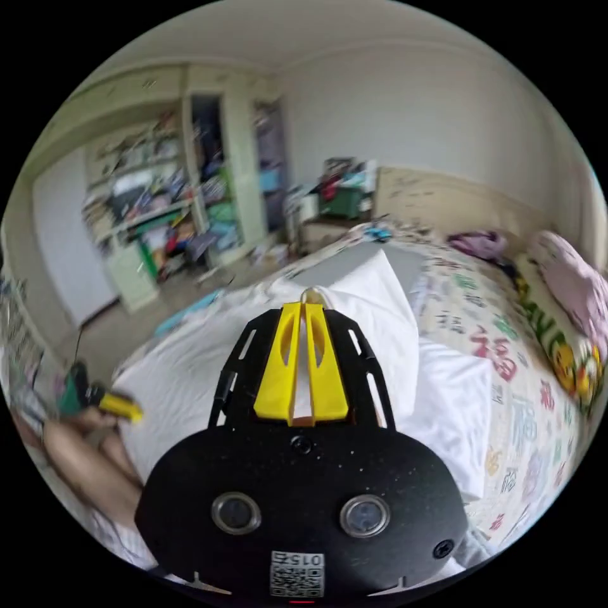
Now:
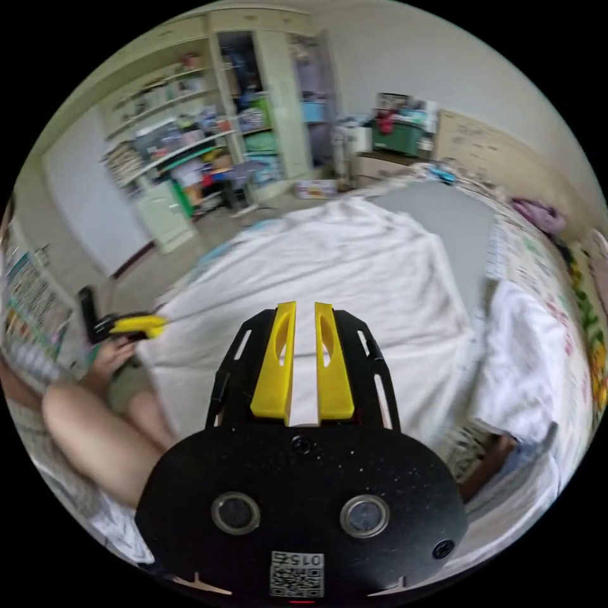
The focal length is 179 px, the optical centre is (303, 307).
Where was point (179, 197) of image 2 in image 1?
[146, 259]
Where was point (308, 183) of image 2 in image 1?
[263, 249]
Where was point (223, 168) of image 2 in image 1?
[186, 235]
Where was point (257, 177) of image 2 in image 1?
[217, 243]
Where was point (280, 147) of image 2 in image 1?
[239, 215]
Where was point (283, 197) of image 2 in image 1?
[240, 263]
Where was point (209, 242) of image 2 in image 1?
[172, 304]
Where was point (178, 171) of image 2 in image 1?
[146, 234]
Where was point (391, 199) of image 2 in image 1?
[313, 273]
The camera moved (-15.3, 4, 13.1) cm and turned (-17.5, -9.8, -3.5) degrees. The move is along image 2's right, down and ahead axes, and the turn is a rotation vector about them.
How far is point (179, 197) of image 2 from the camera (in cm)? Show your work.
In image 1: (146, 259)
Lens distortion: too large to triangulate
Depth by eye ≈ 145.5 cm
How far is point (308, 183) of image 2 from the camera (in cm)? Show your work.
In image 1: (263, 249)
Lens distortion: too large to triangulate
Depth by eye ≈ 169.3 cm
